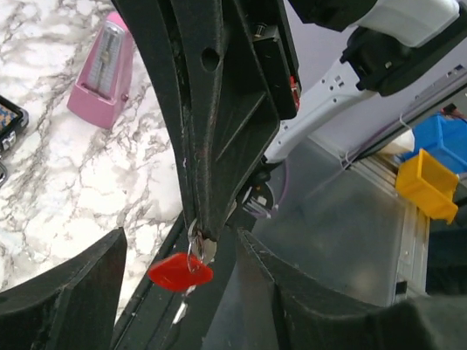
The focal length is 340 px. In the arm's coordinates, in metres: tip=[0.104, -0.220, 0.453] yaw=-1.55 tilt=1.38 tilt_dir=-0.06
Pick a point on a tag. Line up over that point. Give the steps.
Tag: at (170, 273)
Where the gripper would land: (82, 335)
Gap right in the picture ≈ 0.004 m
Gap up in the picture ≈ -0.009 m (measured parallel to the ground, though from here the point appears above the landing spot)
Picture right, in the arm's axes = (cos(yaw), sin(yaw)) = (cos(-1.55), sin(-1.55)) = (0.021, -1.000)
Picture up, in the arm's axes = (-sin(yaw), cos(yaw)) = (1.000, 0.021)
Move = gap right * picture right + gap up * picture up = 0.004 * (0.021, -1.000) + (-0.009) * (1.000, 0.021) = (-0.009, -0.004) m
Target = tip + move = (0.104, -0.220) + (-0.009, -0.004) = (0.095, -0.224) m
Length of the move = sqrt((-0.009)^2 + (-0.004)^2) = 0.010 m
Lined up already (within 0.02 m)? 0.010 < 0.02, so yes
